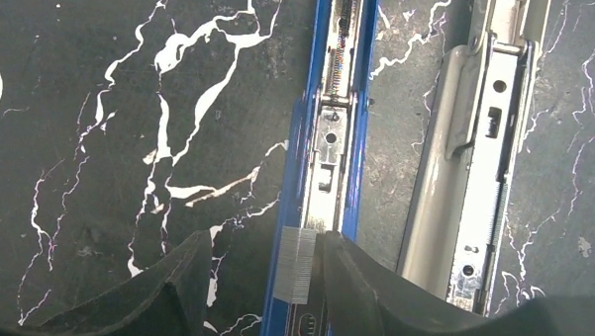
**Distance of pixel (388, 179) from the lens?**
Roughly 7.5 in from the viewpoint.

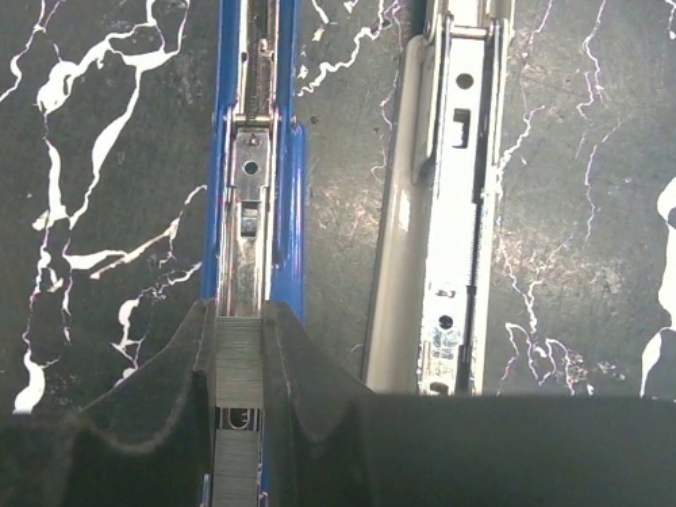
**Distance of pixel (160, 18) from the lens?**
Roughly 7.9 in from the viewpoint.

